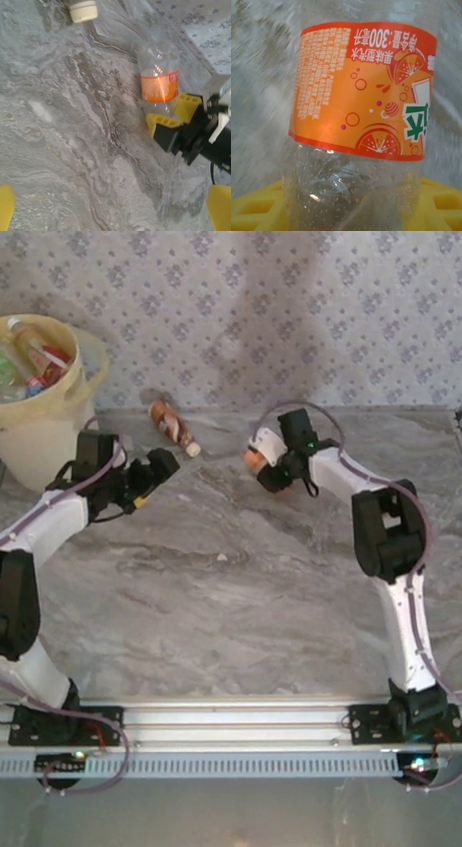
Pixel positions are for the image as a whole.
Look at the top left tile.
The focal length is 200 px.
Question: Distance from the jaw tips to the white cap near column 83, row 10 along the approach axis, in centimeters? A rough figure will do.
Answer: 19 cm

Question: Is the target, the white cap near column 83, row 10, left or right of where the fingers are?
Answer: left

